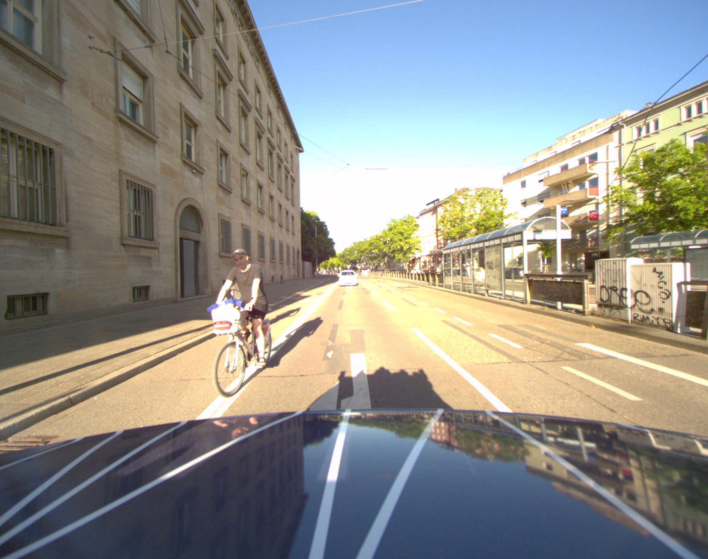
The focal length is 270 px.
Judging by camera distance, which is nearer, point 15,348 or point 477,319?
point 15,348

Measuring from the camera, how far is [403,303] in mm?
12708

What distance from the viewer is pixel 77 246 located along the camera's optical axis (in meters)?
7.28

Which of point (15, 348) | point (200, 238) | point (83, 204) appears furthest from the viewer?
point (200, 238)

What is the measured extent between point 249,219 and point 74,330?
1418 centimetres

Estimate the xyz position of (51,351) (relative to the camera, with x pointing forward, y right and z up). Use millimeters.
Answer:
(5337, -6043, -1436)

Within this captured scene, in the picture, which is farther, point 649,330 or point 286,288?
point 286,288

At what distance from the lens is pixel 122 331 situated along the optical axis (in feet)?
23.1

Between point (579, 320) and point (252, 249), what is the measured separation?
19.3 metres

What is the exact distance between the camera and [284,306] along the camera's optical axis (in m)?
13.1

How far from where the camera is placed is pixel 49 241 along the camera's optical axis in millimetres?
6536

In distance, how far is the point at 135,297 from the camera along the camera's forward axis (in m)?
9.53

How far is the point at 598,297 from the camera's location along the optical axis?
22.6 feet

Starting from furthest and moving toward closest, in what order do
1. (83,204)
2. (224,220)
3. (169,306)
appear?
(224,220), (169,306), (83,204)

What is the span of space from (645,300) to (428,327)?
447 cm

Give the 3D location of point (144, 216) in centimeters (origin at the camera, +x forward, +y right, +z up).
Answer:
(986, -778, 235)

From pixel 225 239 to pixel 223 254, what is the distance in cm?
103

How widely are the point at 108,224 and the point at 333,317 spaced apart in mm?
7615

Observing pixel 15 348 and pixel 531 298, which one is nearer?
pixel 15 348

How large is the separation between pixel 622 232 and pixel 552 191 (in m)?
9.79

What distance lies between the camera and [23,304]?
628cm

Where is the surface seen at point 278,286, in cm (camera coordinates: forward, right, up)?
(2495, -700, -62)

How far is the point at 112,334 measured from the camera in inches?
266
